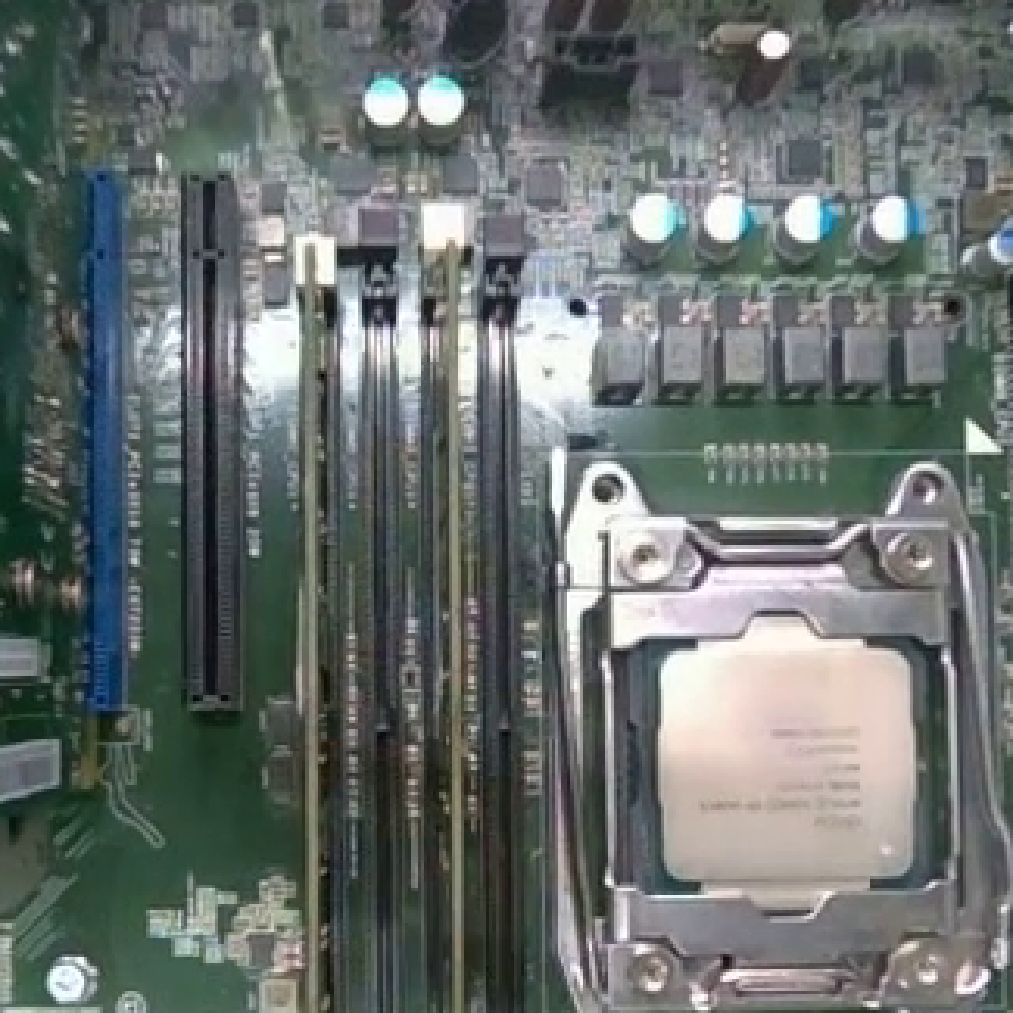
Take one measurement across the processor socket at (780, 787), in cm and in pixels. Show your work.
Actual size: about 8.3 cm
Edge pixels: (780, 518), (780, 1008)
Size in pixels = 1008 - 518 = 490 px
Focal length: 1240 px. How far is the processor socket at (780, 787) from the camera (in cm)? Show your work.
Depth = focal length * actual size / size in pixels = 1240 * 8.3 / 490 = 21.0 cm
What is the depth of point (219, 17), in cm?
21.6
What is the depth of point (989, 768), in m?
0.21
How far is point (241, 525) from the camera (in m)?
0.21
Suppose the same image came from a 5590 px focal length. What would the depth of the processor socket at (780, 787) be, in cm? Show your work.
Depth = focal length * actual size / size in pixels = 5590 * 8.3 / 490 = 94.7 cm
